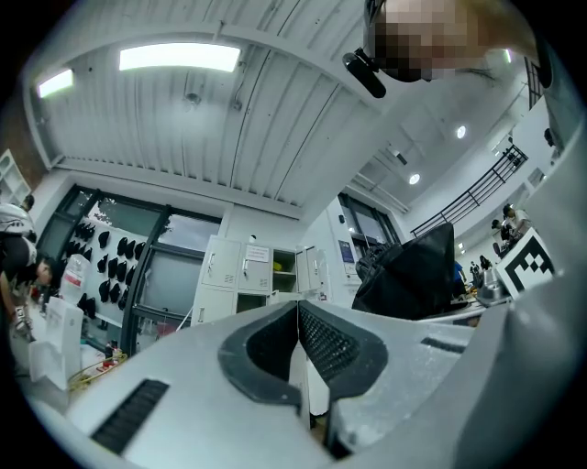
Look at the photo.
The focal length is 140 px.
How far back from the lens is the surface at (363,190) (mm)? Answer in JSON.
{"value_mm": 4856}
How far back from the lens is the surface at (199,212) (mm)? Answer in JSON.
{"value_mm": 2002}
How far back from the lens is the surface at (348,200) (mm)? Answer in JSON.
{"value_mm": 4483}
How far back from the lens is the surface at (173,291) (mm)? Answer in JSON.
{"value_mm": 1359}
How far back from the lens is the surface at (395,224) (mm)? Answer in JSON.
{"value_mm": 5185}
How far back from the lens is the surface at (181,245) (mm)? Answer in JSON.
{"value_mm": 1691}
